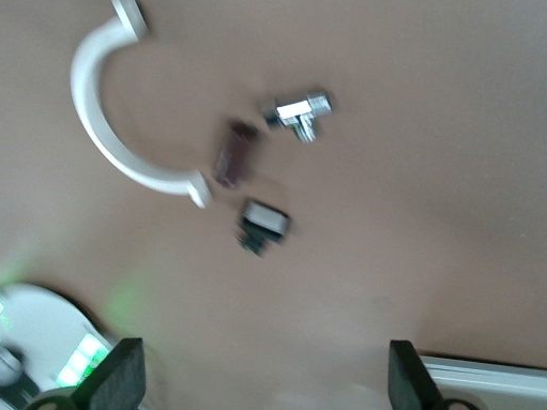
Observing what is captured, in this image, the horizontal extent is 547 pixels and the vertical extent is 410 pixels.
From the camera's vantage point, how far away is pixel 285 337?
57.8cm

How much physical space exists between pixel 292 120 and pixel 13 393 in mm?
477

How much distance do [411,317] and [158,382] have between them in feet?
1.472

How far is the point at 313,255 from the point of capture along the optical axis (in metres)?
0.478

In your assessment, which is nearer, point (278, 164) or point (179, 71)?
point (179, 71)

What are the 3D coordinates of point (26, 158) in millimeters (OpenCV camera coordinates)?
(-276, -51, 473)

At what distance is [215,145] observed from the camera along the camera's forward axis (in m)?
0.417

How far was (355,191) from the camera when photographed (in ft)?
1.367

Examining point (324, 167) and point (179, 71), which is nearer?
point (179, 71)

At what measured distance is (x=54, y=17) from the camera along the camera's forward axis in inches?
14.65

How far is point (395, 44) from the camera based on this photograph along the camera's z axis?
32.9cm

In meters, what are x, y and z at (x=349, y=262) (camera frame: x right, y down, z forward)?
(0.088, 0.066, 0.474)

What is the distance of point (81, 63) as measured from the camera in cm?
37.8

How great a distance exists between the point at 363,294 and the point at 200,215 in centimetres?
21.6

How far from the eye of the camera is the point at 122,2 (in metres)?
0.339

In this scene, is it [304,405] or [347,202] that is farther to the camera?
[304,405]

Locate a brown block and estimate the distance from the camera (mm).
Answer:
(232, 153), 388 mm

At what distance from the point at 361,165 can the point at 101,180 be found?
0.287 metres
